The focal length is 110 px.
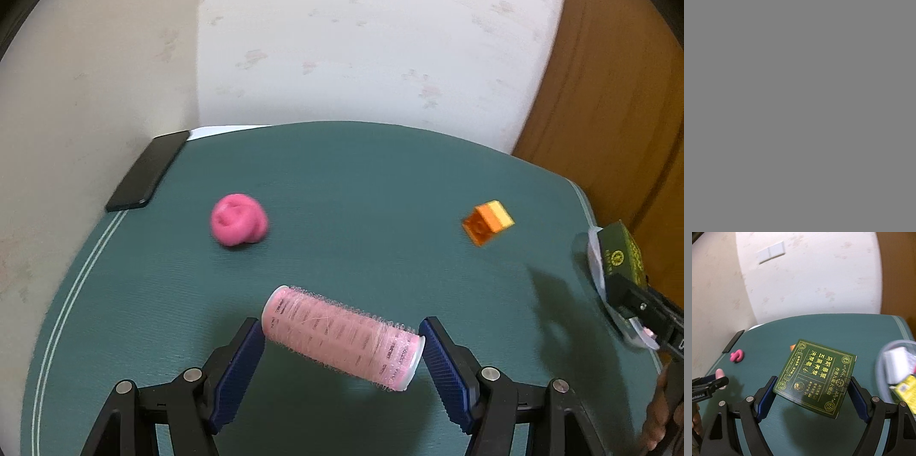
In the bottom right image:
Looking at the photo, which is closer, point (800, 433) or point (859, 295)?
point (800, 433)

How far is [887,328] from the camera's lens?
9.49 inches

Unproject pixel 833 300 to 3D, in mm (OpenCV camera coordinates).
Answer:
(160, -244, 545)

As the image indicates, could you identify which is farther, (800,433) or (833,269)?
(833,269)

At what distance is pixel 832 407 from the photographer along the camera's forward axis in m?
0.08

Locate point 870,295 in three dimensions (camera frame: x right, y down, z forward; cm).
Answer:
(36.7, -28.2, 46.9)

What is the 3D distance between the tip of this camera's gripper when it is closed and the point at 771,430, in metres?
0.14

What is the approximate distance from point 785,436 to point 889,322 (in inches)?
15.88

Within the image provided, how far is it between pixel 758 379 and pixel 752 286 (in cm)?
59.9

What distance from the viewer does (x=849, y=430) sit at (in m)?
0.12

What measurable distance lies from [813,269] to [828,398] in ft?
1.90

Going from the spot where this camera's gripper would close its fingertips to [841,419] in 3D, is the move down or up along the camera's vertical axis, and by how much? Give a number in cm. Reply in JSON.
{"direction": "down", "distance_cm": 8.4}

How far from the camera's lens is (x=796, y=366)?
105mm

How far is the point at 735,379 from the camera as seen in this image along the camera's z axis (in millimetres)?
264

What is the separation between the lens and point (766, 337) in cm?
36.9

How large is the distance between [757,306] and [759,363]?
19.82 inches

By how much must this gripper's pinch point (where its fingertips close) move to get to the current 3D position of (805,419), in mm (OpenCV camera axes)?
(-10, 89, 25)

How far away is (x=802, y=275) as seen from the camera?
0.49 metres

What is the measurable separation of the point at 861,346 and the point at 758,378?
275 millimetres

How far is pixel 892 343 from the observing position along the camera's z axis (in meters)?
0.18

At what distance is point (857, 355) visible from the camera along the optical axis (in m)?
0.22

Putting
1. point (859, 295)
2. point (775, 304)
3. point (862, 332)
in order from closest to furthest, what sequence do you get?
point (862, 332) → point (859, 295) → point (775, 304)

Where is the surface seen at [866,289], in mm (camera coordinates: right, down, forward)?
(339, -306, 456)

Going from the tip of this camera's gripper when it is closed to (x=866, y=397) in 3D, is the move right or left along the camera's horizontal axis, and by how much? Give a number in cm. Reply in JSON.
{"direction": "right", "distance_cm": 3.9}

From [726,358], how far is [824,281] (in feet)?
1.99

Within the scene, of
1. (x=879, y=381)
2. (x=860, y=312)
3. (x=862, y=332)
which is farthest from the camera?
(x=860, y=312)
